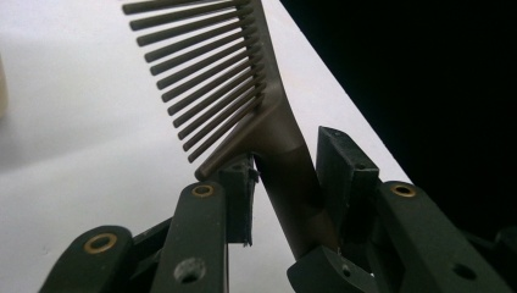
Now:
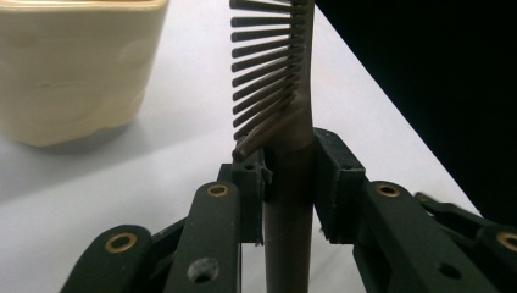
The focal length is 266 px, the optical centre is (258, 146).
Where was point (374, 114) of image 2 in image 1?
[332, 114]
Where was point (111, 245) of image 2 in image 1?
on the gripper
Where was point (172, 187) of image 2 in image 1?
[54, 210]
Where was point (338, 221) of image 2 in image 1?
on the gripper
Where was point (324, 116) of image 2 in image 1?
hidden
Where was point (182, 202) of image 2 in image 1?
[66, 229]
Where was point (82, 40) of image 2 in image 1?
out of view
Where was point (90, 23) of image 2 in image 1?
out of view
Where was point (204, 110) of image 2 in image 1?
[115, 110]
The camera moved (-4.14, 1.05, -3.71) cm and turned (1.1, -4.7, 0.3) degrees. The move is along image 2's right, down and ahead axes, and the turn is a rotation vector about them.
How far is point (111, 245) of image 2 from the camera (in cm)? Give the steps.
In image 1: it moves with the camera, so can't triangulate
Depth: about 5.8 cm
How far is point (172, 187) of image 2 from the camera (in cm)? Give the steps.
In image 1: (54, 210)
Lens distortion: small
Without the rotation = (54, 210) rotated by (-1.1, 4.7, -0.3) degrees = (86, 213)
Disparity in x = 86 - 172 = -86 px
Pixels from centre = 86 - 258 = -172 px
Depth = (focal length * move right - pixels from centre * move ahead) / disparity = (266 * (-4.14) - (-172) * (-3.71)) / (-86) = (-1101.24 - 638.12) / (-86) = -1739.36 / (-86) = 20.2 cm
